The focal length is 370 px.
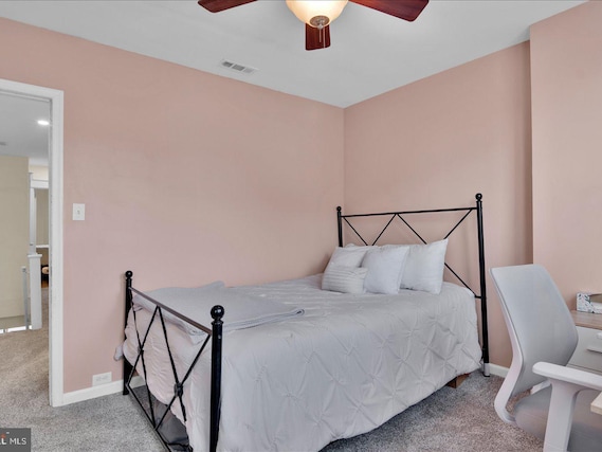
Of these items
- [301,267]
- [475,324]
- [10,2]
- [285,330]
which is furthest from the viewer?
[301,267]

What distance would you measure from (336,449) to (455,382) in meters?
1.17

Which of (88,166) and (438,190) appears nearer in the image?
(88,166)

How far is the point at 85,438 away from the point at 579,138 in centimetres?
339

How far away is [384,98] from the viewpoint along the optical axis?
3.65 meters

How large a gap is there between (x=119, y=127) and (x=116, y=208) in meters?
0.59

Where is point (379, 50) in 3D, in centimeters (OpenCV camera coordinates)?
(59, -132, 277)

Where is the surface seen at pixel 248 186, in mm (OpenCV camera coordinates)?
(-483, -357, 3340)

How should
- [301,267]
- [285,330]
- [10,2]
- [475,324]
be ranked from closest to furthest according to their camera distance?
[285,330], [10,2], [475,324], [301,267]

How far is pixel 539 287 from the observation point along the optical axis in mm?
1554

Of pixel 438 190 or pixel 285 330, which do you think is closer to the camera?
pixel 285 330

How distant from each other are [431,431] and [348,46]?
8.49 feet

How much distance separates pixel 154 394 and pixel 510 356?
2.50 meters

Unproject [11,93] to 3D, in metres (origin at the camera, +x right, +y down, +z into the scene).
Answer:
(-1.84, -0.84, 2.31)

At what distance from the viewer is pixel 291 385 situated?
62.6 inches

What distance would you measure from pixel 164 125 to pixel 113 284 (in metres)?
1.26

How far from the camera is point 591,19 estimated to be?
2.23 m

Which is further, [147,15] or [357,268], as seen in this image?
[357,268]

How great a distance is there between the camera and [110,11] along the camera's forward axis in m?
2.23

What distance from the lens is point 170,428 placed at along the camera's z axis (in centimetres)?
198

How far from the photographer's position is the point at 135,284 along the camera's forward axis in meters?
2.71

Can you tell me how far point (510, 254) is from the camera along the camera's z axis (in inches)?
109

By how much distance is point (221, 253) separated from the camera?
3149 mm
